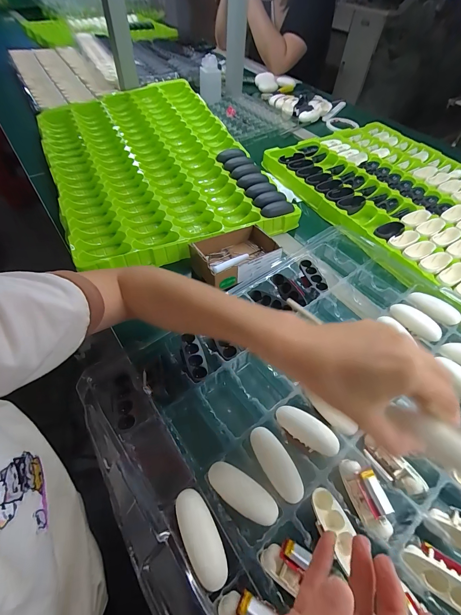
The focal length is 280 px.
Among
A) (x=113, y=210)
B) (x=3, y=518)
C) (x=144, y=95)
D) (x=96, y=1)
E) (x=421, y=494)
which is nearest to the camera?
(x=3, y=518)

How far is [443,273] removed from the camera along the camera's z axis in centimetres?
46.6

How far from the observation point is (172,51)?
3.381 ft

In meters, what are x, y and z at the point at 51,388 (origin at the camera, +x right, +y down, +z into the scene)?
(-0.326, 0.148, 0.517)

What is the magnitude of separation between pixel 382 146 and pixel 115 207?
25.89 inches

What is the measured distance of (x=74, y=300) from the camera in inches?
9.44

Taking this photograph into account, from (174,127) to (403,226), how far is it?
0.549 metres

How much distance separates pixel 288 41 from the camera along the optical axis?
1042mm

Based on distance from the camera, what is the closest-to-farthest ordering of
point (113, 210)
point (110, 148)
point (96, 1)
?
point (113, 210) → point (110, 148) → point (96, 1)

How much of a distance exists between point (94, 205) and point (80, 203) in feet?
0.075

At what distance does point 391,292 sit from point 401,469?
0.767ft

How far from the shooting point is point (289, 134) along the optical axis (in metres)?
0.798

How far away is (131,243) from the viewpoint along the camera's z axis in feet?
1.425

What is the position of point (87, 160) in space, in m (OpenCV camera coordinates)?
(-0.299, -0.306, 0.592)

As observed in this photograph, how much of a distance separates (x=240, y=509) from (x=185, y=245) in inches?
13.19

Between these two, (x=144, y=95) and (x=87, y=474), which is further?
(x=144, y=95)

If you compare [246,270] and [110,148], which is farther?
[110,148]

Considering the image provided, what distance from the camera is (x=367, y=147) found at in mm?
708

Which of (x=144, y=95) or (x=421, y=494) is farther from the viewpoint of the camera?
(x=144, y=95)

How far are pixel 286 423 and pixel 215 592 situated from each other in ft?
0.461

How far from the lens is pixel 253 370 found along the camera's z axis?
0.355 meters

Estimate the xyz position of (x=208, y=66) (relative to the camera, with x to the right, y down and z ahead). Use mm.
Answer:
(-63, -689, 813)

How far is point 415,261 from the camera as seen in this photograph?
1.517 feet
